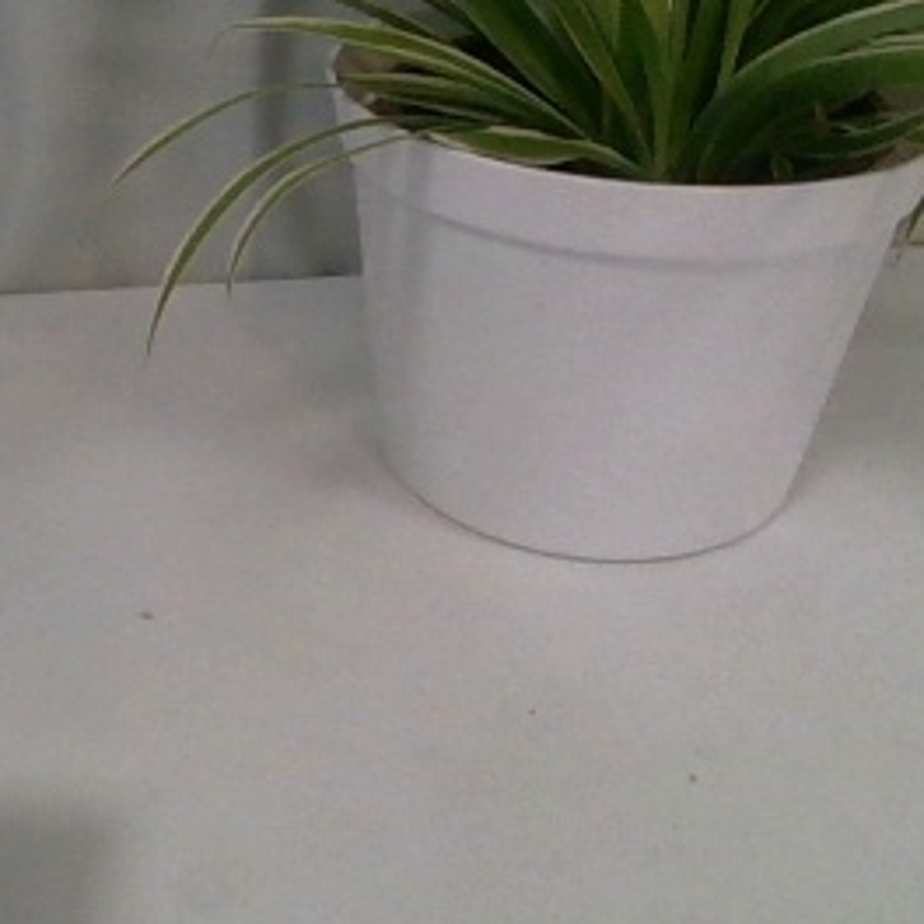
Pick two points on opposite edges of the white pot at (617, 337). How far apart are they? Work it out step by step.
Actual span ≈ 14.3 cm
Opposite edges: (365, 323), (840, 362)
Span in the image = √((840 - 365)² + (362 - 323)²) = 477 px
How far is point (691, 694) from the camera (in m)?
0.38
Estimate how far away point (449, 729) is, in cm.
36.8
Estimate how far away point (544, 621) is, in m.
0.41
